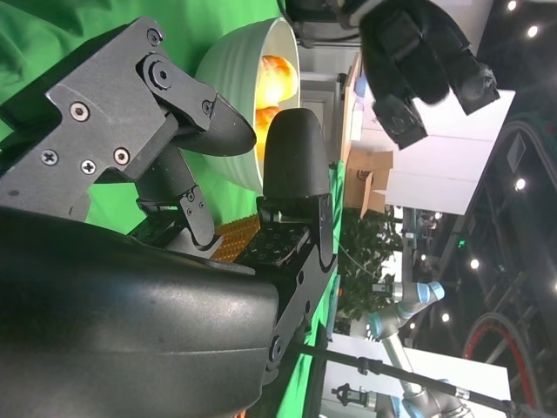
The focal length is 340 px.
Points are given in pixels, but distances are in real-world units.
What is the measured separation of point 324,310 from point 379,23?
1218 millimetres

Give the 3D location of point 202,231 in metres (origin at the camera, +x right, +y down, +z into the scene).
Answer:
(-0.045, 0.013, 0.186)

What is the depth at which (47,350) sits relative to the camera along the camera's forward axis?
0.198ft

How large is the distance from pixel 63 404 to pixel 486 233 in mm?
5388

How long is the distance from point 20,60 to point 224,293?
194 mm

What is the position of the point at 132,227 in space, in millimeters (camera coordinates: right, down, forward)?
(-137, 18, 305)

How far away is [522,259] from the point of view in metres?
3.77

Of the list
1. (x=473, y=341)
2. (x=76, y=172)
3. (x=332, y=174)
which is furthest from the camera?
(x=473, y=341)

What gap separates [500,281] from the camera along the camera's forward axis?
4.15 metres

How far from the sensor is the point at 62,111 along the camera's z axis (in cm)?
8.4

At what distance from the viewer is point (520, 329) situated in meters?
3.67

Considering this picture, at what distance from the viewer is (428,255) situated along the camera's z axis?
531.7cm

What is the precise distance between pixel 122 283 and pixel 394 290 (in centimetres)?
130.7

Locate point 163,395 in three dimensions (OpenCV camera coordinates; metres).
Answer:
(-0.027, 0.043, 0.076)

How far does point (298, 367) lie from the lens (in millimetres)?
893

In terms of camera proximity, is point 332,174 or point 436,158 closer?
point 332,174

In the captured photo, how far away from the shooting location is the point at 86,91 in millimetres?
90

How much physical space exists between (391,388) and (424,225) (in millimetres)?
3867

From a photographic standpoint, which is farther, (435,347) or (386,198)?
(435,347)

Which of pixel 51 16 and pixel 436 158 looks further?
pixel 436 158

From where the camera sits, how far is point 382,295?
4.193 feet

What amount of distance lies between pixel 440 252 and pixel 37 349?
5.81 meters

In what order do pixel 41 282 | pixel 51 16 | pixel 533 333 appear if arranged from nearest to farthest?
1. pixel 41 282
2. pixel 51 16
3. pixel 533 333
